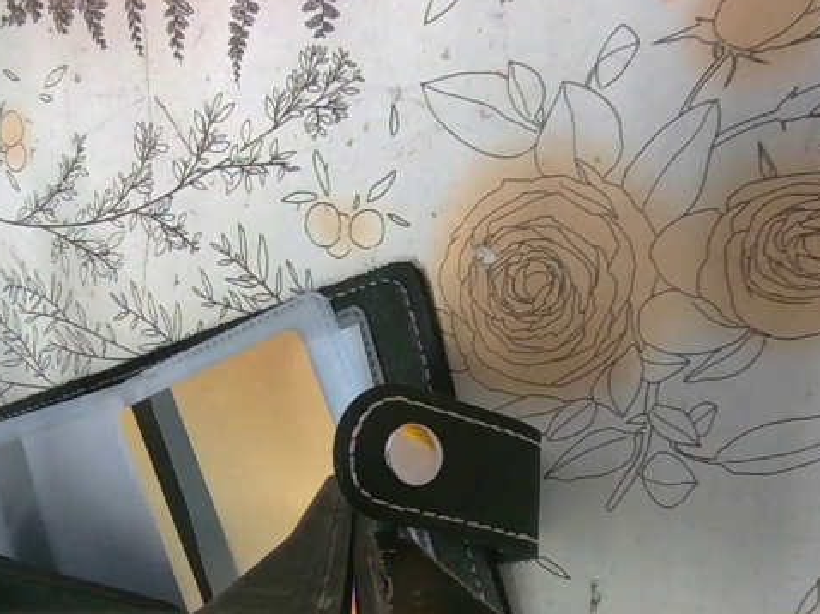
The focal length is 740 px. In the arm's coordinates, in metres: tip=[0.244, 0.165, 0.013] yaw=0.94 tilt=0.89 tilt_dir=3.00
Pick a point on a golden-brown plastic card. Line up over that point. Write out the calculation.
Golden-brown plastic card: pixel (251, 422)
Spot straight below the gripper: (381, 484)
Error right in the image ≈ -0.027 m
Error up in the image ≈ 0.013 m
Image right, in the arm's axes = (cos(yaw), sin(yaw)) = (cos(0.94), sin(0.94)) = (0.590, 0.808)
Image up, in the arm's axes = (-sin(yaw), cos(yaw)) = (-0.808, 0.590)
Move = error right × image right + error up × image up = -0.027 × (0.590, 0.808) + 0.013 × (-0.808, 0.590) = (-0.026, -0.014) m
New position = tip + move = (0.244, 0.165) + (-0.026, -0.014) = (0.218, 0.151) m
Length of the move = √((-0.026)² + (-0.014)²) = 0.030 m
Lined up before moving (within 0.02 m)? 0.030 ≥ 0.02, so no
